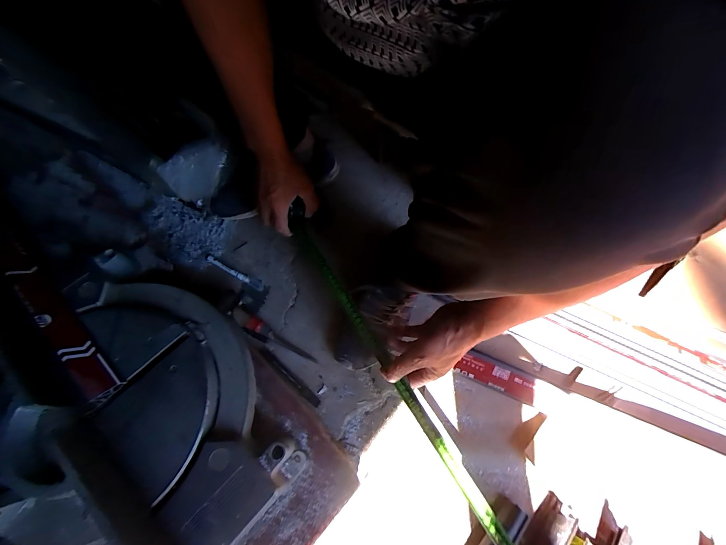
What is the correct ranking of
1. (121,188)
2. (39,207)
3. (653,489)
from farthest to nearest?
(121,188) → (39,207) → (653,489)

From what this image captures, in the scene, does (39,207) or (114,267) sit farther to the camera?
(39,207)

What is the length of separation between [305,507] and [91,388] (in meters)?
0.32

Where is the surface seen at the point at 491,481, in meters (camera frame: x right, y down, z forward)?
(0.195, 0.318, 0.471)

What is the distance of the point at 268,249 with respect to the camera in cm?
63.9

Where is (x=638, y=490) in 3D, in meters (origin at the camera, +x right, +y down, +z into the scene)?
(0.417, 0.331, 0.469)

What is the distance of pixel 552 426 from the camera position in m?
0.49

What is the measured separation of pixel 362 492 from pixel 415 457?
0.313ft

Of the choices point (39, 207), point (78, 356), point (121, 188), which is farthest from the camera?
point (121, 188)

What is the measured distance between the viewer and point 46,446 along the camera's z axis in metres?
0.37

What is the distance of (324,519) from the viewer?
0.42 meters

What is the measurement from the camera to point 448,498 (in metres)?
0.46

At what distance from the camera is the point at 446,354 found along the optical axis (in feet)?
1.29

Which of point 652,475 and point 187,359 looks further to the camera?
point 652,475

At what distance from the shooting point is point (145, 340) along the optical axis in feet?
1.41

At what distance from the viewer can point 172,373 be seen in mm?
422

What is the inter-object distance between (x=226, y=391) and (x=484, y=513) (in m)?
0.37

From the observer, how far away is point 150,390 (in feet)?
1.37

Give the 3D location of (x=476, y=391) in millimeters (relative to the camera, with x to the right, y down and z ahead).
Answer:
(193, 204, 530)

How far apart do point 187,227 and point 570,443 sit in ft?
2.61

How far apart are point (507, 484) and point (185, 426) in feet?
1.55

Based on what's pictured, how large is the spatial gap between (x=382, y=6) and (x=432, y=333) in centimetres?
34.3
